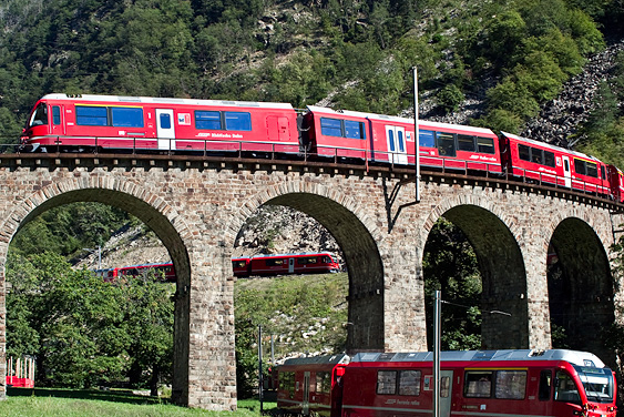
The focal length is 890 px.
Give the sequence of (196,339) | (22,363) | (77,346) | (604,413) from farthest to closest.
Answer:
(22,363), (77,346), (196,339), (604,413)

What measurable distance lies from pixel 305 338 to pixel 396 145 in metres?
23.3

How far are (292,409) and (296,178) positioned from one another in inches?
391

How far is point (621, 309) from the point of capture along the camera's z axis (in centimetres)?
4498

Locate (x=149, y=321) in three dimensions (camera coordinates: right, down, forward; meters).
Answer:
(-9.12, 6.29, 49.66)

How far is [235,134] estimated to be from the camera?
37556 millimetres

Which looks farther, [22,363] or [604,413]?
[22,363]

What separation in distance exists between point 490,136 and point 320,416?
1720 cm

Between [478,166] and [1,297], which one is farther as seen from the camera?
[478,166]

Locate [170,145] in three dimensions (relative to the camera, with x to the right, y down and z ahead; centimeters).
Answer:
(-576, -254, 3592)

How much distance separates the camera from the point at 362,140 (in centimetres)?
4019

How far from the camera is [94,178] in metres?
33.8

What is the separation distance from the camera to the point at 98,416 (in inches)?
1085

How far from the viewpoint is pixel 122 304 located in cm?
4989

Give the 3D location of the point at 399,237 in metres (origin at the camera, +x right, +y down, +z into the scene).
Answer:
(3.77, 1.26, 38.42)

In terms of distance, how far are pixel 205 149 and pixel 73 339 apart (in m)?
13.6

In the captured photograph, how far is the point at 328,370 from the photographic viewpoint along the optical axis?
34787mm

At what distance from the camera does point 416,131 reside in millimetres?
39576

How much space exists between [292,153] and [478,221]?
10.8m

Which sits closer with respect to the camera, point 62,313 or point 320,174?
point 320,174

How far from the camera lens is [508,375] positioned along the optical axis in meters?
29.7

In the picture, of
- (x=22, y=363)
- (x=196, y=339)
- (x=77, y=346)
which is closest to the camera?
(x=196, y=339)

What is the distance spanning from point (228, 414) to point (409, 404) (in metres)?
6.44
